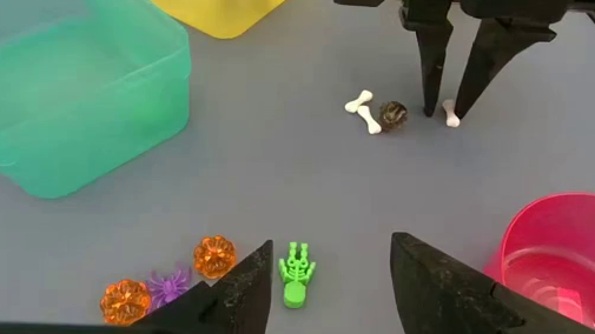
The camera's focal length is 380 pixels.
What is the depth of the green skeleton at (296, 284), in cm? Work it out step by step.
Physical size ≈ 3.6 cm
Endpoints: (296, 242), (296, 308)
Size in pixels = 308 - 242 = 66 px
Depth = focal length · physical size / size in pixels = 380 · 3.6 / 66 = 20.7 cm
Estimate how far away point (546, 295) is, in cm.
21.3
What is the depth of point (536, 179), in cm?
26.2
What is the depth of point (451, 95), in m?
0.302
